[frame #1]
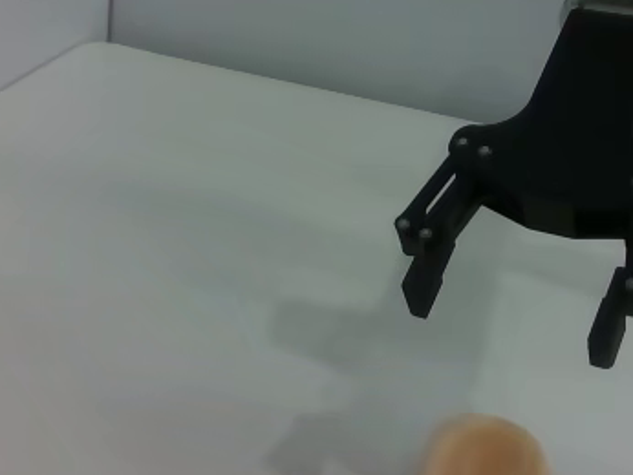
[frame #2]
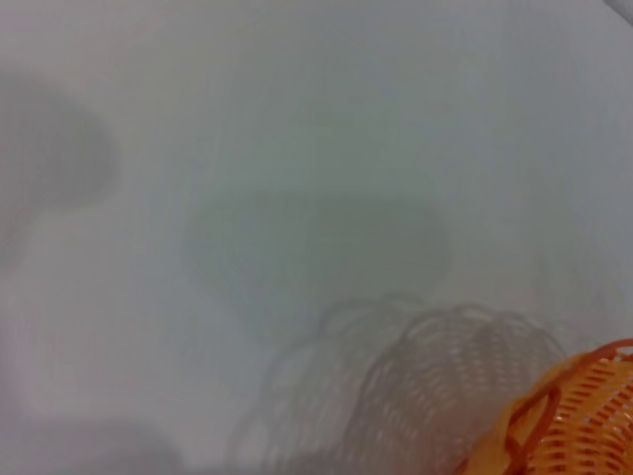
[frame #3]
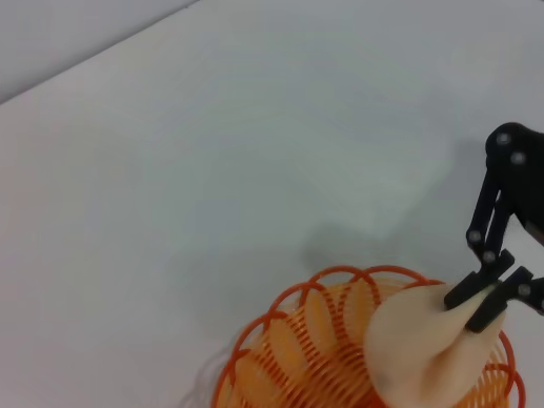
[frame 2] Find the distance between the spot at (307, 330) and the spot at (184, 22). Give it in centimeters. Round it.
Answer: 11
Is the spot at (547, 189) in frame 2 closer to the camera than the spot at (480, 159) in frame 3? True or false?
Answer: True
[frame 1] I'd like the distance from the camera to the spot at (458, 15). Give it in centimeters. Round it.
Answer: 89
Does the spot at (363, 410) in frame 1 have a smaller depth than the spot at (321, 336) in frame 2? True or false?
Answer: False
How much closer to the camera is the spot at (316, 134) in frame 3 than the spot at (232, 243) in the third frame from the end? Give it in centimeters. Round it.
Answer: 16
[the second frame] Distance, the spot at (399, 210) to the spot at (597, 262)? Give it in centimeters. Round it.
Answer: 16
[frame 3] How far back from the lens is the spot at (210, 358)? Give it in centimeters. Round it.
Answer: 35
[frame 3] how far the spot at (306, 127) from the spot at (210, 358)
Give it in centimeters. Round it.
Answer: 22
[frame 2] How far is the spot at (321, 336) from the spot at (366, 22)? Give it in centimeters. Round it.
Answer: 13
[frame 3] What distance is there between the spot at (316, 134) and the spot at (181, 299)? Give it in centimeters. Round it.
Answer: 19
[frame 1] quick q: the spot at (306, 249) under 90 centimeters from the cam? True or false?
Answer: True
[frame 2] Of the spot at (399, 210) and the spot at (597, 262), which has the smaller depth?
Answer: spot at (399, 210)
